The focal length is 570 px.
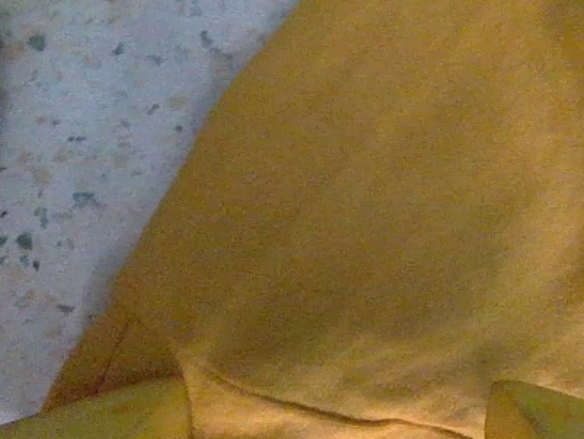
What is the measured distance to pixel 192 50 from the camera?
0.092 meters

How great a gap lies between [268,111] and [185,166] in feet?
0.054

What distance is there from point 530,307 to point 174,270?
63 millimetres

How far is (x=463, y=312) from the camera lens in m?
0.100

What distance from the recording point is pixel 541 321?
0.101 m

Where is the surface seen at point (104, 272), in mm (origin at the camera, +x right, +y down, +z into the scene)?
(-32, 9, 98)

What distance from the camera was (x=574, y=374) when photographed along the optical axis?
0.336 feet

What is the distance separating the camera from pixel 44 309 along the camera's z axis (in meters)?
0.099

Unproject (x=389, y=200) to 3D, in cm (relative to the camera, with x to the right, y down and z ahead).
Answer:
(1.7, -0.3, 9.6)

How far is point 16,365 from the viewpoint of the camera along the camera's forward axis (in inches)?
3.94

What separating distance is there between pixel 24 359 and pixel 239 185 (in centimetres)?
4.8

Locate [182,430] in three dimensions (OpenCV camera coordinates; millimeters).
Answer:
(-17, 33, 92)

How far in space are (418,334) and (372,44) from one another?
0.051m

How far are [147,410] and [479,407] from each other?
0.059m

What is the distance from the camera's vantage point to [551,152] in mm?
96

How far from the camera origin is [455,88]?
3.69 inches

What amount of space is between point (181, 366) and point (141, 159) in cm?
3.5

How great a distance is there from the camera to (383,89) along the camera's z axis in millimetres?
93
